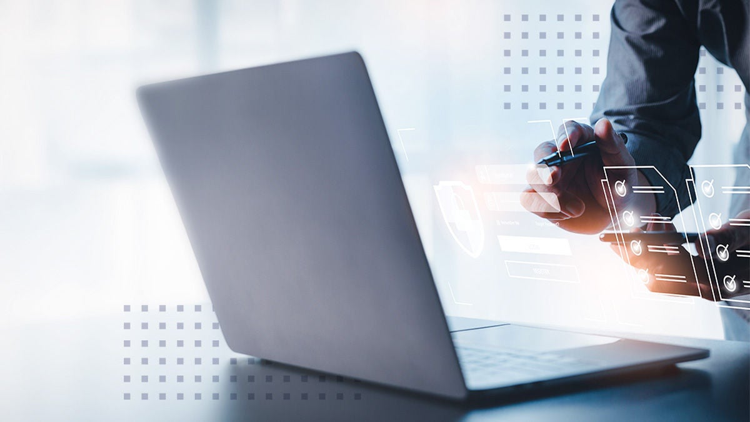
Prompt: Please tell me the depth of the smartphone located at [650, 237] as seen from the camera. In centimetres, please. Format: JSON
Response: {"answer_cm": 110}

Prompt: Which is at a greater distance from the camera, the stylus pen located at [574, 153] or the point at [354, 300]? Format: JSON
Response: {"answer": "stylus pen located at [574, 153]"}

